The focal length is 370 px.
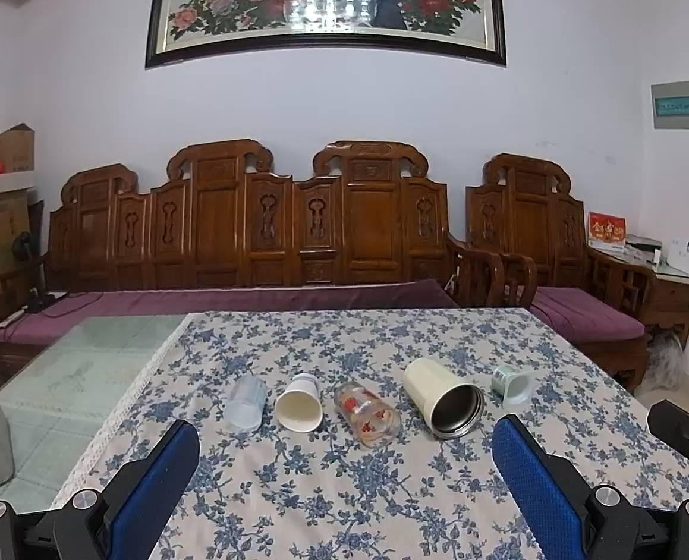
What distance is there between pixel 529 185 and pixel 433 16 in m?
0.984

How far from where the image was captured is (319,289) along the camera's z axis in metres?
1.531

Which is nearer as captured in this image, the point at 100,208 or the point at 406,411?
the point at 406,411

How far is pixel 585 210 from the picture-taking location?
166.6 cm

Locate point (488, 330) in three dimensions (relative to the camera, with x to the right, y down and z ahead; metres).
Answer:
(0.362, 0.122, 0.861)

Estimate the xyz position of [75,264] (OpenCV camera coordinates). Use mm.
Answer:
(-1431, -125, 1566)

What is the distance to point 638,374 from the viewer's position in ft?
3.812

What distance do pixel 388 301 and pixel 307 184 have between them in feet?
2.100

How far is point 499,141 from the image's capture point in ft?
5.281

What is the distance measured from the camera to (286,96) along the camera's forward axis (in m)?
1.539

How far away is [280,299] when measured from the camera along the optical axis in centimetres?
142.4

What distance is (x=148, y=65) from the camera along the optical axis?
56.35 inches

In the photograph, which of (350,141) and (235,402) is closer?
(235,402)

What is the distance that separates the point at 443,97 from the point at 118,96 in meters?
1.646

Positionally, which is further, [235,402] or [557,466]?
[235,402]

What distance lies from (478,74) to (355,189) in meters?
0.877

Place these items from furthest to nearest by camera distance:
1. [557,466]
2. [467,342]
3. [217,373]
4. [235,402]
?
1. [467,342]
2. [217,373]
3. [235,402]
4. [557,466]

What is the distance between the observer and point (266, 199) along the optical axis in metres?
1.599

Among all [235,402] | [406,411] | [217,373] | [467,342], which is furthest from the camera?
[467,342]

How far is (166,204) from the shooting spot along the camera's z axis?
157.9 cm

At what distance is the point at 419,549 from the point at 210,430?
1.137 feet

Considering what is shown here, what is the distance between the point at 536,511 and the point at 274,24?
1.922 meters

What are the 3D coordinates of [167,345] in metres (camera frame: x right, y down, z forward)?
(-0.403, 0.142, 0.755)
